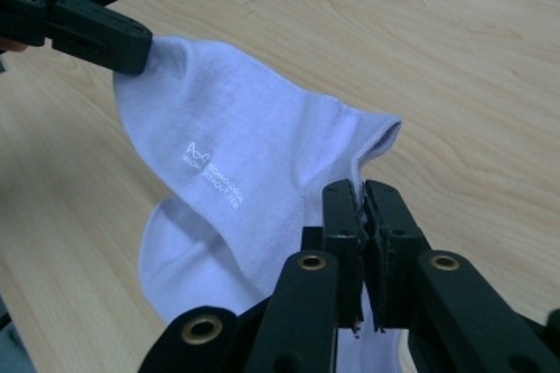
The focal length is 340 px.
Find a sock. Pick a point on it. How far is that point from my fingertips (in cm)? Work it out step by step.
Where the fingertips would meet: at (354, 206), depth ≈ 11.2 cm
Sock: at (246, 140), depth ≈ 16.8 cm
Forward = object depth - fingertip depth = 16.8 - 11.2 = 5.6 cm
Right of the fingertips ≈ -4.9 cm
Down from the fingertips ≈ -2.9 cm
Total distance = √(forward² + right² + down²) = √(5.6² + (-4.9)² + (-2.9)²) = 8.0 cm
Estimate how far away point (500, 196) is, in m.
0.207
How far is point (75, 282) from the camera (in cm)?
19.7
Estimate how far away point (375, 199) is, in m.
0.095
